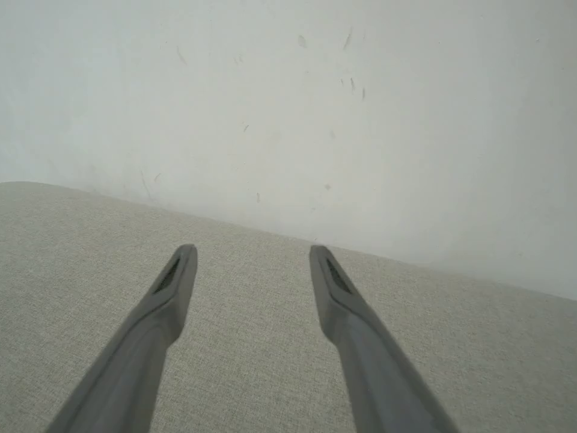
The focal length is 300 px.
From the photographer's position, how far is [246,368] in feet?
0.777

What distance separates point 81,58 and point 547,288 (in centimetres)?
91.8

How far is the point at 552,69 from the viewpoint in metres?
0.381

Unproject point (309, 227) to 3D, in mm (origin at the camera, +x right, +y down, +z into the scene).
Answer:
(38, 21, 572)

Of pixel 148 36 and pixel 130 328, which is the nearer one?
pixel 130 328

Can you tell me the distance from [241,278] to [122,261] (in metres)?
0.142

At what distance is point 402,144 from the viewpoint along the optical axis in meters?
0.463

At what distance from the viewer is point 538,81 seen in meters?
0.389

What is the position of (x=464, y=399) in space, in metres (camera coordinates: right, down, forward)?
(0.141, 0.147, 0.249)

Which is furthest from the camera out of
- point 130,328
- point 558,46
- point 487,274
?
point 487,274

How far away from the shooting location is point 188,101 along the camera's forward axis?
509 millimetres

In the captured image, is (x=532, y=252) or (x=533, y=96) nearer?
(x=533, y=96)

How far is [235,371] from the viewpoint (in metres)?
0.233

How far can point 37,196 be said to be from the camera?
0.473m

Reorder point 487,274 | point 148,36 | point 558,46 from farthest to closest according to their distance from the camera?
point 487,274 > point 148,36 > point 558,46

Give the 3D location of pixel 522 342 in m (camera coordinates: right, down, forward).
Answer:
(0.237, 0.128, 0.320)

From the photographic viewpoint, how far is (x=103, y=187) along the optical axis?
0.662 m

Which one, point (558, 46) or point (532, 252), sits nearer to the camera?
point (558, 46)

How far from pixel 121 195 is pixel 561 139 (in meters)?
0.787

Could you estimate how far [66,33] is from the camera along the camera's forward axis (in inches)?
19.75

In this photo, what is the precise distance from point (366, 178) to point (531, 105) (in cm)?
22.5

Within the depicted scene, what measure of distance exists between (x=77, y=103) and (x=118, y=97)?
112mm

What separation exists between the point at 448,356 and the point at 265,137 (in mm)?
391
